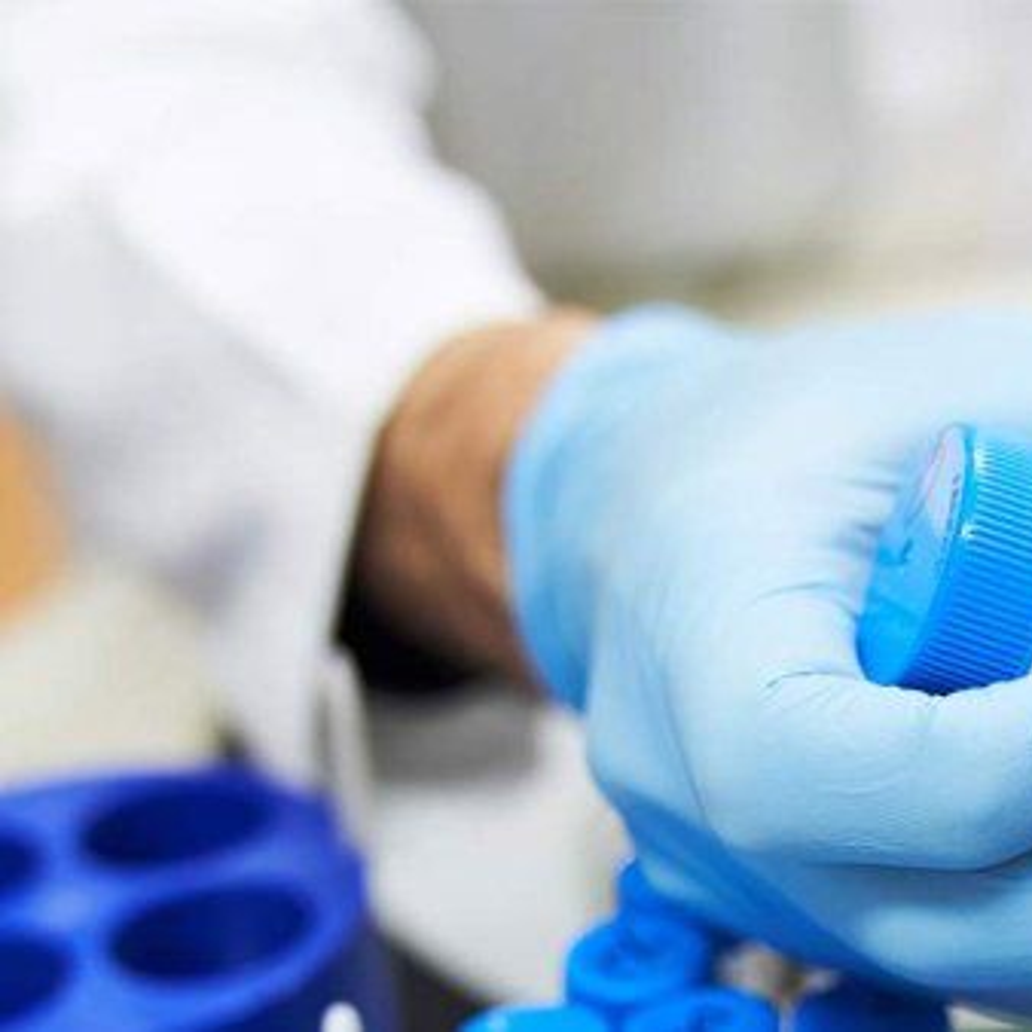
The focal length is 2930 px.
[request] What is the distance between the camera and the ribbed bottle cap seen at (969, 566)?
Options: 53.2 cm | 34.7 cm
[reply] 34.7 cm
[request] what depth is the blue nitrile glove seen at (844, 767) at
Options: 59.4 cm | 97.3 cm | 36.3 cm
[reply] 36.3 cm
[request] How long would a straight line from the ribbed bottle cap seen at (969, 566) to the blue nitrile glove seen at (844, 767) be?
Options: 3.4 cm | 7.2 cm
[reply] 3.4 cm
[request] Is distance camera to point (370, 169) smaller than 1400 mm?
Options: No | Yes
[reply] Yes
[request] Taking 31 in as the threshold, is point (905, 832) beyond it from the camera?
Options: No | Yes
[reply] No
